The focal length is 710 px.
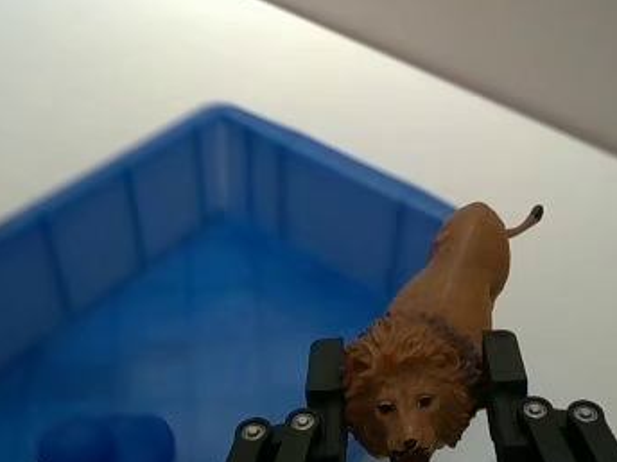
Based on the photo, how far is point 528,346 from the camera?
36.8 centimetres

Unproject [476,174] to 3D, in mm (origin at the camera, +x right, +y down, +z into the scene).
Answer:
(117, -39, 479)

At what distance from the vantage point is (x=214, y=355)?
356 millimetres

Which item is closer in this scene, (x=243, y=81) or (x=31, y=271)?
(x=31, y=271)

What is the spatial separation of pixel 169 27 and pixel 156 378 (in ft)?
1.203

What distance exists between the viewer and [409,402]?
15.7cm

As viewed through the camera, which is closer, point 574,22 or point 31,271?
point 31,271

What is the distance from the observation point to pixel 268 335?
14.38 inches

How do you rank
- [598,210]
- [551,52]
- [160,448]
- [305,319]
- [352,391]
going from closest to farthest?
[352,391] < [160,448] < [305,319] < [598,210] < [551,52]

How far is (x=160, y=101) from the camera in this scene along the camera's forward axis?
20.95 inches

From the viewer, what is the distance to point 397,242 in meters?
0.360

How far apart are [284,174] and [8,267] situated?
0.459 ft

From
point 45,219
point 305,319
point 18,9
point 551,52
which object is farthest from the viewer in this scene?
point 18,9

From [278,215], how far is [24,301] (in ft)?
0.448

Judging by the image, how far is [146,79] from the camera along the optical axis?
1.817 feet

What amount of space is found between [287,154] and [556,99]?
0.842ft

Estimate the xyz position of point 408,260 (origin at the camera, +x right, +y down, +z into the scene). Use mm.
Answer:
(52, 15, 362)

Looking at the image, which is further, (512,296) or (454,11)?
(454,11)

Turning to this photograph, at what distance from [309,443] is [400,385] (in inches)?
1.00

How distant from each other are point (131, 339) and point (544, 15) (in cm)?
35.9

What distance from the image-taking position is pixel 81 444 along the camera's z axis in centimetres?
27.0

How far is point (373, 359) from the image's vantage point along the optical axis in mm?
163

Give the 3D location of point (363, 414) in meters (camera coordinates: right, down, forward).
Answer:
(0.013, 0.041, 0.160)
